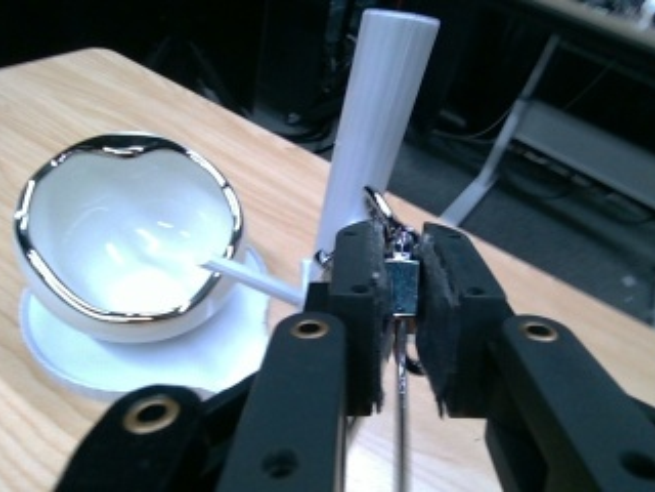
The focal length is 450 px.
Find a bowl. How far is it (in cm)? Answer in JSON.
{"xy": [127, 214], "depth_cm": 31.7}
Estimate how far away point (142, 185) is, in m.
0.306
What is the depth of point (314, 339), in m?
0.068
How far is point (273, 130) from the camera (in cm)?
156.3
